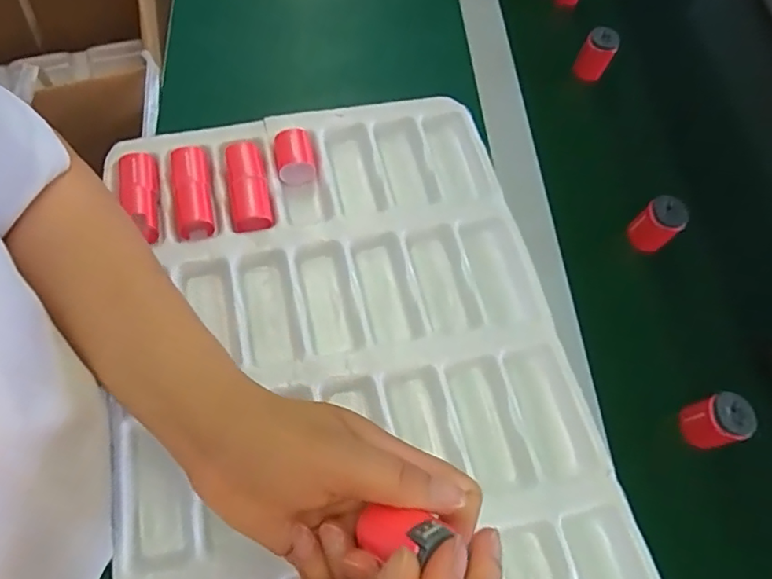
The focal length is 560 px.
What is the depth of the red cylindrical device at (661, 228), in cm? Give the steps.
Edge pixels: (633, 249), (681, 201)
Actual size ≈ 5.6 cm
Size in the image = √((681 - 633)² + (249 - 201)²) = 68 px
Depth = focal length × actual size / size in the image = 560 × 5.6 / 68 = 46.1 cm
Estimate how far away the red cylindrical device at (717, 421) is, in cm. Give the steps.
Edge pixels: (679, 431), (754, 411)
Actual size ≈ 5.4 cm
Size in the image = √((754 - 679)² + (431 - 411)²) = 78 px
Depth = focal length × actual size / size in the image = 560 × 5.4 / 78 = 38.8 cm
